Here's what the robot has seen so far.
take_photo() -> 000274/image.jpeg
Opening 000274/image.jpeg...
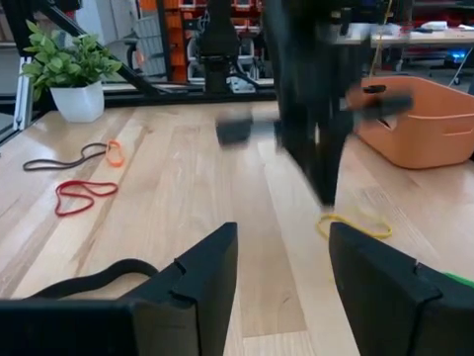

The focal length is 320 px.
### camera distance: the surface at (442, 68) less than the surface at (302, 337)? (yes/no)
No

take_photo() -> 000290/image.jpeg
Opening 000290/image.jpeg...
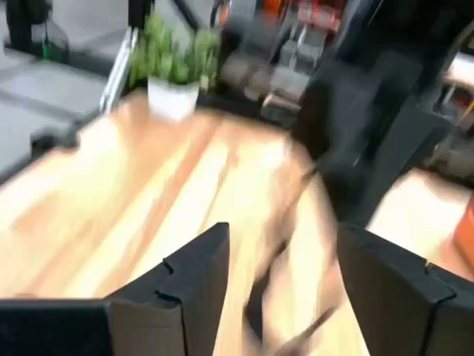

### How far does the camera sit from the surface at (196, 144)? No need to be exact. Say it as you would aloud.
Fifty-two centimetres

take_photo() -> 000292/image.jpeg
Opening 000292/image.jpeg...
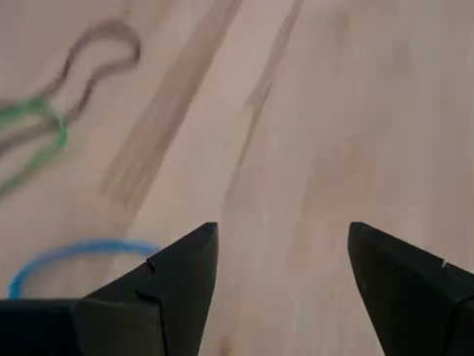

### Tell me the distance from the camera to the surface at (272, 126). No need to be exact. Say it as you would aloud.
Twenty-three centimetres

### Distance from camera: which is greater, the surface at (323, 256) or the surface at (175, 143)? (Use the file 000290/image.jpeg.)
The surface at (175, 143)

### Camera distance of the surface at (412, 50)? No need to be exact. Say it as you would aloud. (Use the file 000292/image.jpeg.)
Twenty-nine centimetres

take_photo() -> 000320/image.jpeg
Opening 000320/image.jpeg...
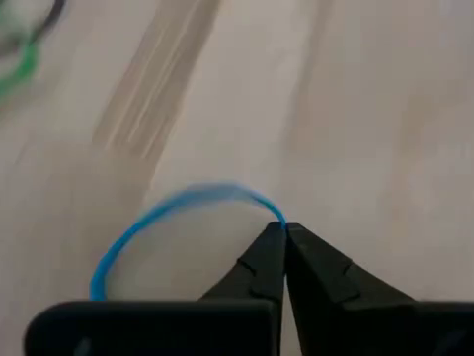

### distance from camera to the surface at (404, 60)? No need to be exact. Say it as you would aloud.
Fifteen centimetres

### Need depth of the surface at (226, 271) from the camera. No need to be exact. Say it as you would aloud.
Twelve centimetres

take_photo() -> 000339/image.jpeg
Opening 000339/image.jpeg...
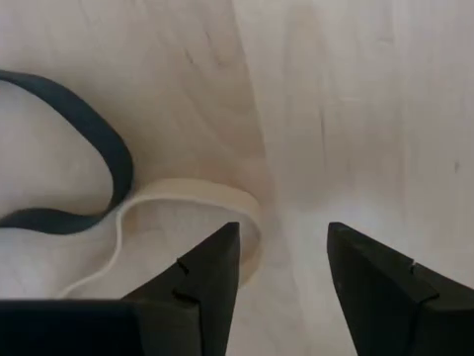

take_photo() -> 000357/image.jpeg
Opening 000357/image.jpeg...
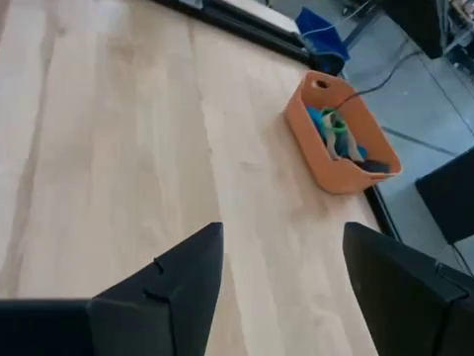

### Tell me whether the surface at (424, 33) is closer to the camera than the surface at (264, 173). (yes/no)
Yes

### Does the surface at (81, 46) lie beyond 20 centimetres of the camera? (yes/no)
Yes

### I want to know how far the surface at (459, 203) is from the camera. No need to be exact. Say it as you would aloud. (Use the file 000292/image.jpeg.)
Twenty-four centimetres

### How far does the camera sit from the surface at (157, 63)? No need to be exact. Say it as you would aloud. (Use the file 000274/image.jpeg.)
Two hundred fifty centimetres

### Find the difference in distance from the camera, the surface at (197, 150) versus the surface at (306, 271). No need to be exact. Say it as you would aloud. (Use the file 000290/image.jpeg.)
Fifteen centimetres

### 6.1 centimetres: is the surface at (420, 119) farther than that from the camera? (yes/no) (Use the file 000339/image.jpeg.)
Yes

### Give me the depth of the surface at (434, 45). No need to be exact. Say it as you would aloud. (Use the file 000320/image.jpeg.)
Fifteen centimetres

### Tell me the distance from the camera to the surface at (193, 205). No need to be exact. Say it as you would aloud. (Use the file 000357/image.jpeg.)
Thirty-six centimetres

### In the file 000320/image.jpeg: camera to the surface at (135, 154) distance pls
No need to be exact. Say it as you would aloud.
Twelve centimetres

